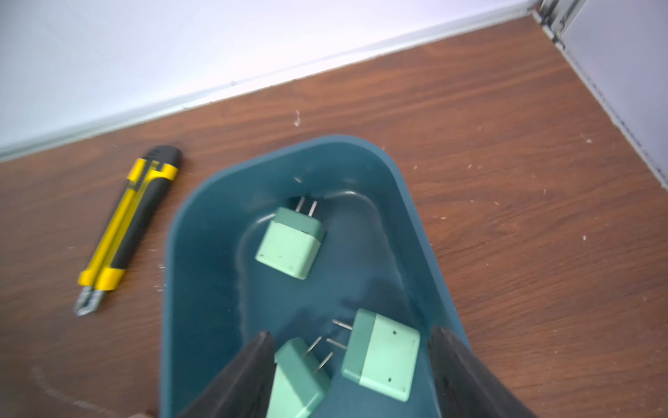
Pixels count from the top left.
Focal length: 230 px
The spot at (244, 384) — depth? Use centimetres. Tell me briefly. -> About 7.2 cm.
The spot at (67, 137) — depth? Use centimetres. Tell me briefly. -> About 31.9 cm.
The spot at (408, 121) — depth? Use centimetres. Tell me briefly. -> About 26.9 cm.
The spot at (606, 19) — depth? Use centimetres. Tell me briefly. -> About 24.3 cm.
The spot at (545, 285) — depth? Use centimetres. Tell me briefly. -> About 18.9 cm.
